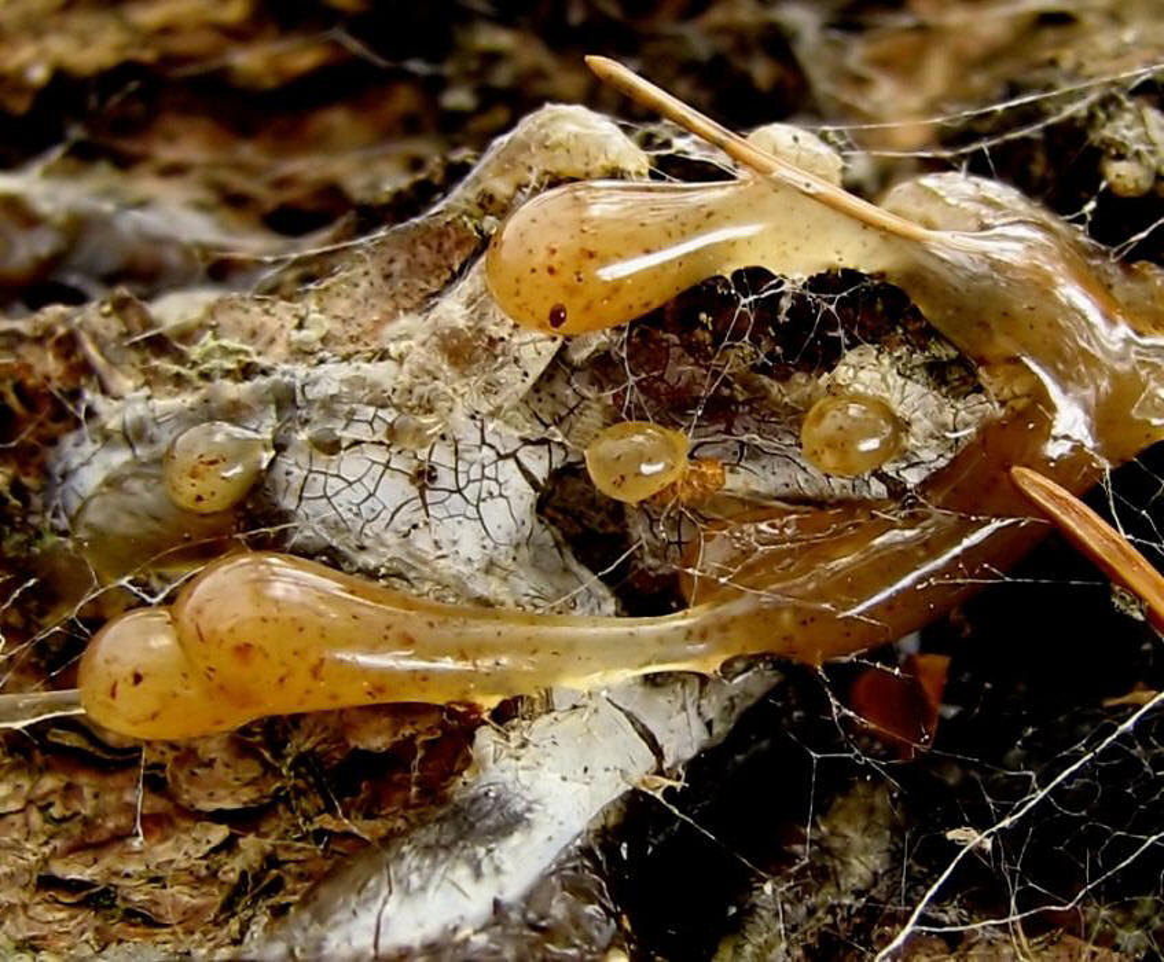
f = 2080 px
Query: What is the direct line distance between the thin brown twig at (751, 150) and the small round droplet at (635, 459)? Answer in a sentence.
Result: The straight-line distance between the thin brown twig at (751, 150) and the small round droplet at (635, 459) is 1.3 centimeters.
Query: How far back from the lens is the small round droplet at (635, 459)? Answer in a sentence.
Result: In camera coordinates, the small round droplet at (635, 459) has a depth of 8.1 centimeters.
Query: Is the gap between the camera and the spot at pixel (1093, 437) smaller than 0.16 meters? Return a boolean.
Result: true
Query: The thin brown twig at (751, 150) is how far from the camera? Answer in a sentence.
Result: The thin brown twig at (751, 150) lies at roughly 8.1 centimeters from the camera.
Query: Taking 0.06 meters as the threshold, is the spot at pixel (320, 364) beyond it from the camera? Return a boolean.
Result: true
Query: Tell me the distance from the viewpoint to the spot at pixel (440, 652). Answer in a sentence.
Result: The distance from the camera to the spot at pixel (440, 652) is 7.8 centimeters.
